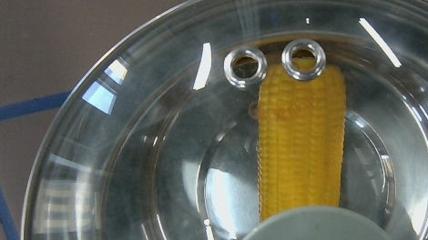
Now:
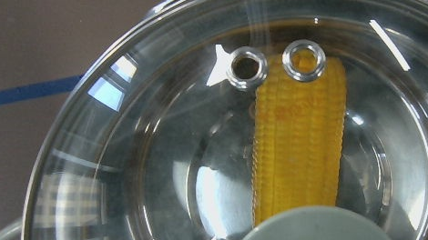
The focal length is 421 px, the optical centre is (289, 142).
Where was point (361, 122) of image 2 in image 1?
[364, 124]
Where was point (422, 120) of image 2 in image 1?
[424, 121]
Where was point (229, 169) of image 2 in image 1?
[235, 174]
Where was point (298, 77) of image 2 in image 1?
moved
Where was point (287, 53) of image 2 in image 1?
moved
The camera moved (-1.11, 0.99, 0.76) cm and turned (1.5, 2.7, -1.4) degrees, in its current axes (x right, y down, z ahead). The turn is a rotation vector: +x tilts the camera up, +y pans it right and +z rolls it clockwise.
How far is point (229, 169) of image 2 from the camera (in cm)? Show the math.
Same point in image 1: (235, 174)
Lens distortion: small
Without the rotation = (235, 174) rotated by (-1.5, -2.7, 1.4) degrees = (214, 184)
Shift in x = 214 - 229 = -15 px
Pixels from centre = 214 - 289 = -75 px
Depth = (focal length × move right - pixels from centre × move ahead) / shift = (421 × (-1.11) - (-75) × 0.76) / (-15) = (-467.31 - (-57)) / (-15) = -410.31 / (-15) = 27.4 cm
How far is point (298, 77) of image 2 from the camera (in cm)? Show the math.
Same point in image 1: it moved, so can't triangulate
Estimated depth ≈ 21.3 cm
